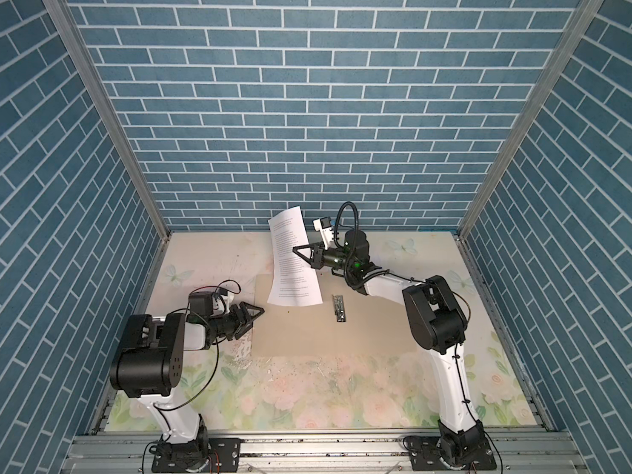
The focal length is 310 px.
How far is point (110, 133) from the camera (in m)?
0.928
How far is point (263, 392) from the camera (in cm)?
85.2
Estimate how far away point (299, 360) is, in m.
0.912
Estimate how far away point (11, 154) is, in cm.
61.0
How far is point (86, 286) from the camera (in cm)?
82.1
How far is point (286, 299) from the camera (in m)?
1.016
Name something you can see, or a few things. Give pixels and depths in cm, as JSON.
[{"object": "aluminium front rail frame", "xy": [275, 472], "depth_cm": 74.0}]
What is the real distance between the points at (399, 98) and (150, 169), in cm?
82.3
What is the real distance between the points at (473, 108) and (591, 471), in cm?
97.0
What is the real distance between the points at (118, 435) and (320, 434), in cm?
51.8
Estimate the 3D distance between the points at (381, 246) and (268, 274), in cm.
45.2
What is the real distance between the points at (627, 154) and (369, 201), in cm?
67.3
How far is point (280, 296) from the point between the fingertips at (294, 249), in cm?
18.9
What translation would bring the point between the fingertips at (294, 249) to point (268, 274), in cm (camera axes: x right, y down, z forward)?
-9.5, 8.5, 16.4
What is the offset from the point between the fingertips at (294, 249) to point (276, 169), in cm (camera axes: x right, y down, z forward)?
-6.4, -27.3, 11.7
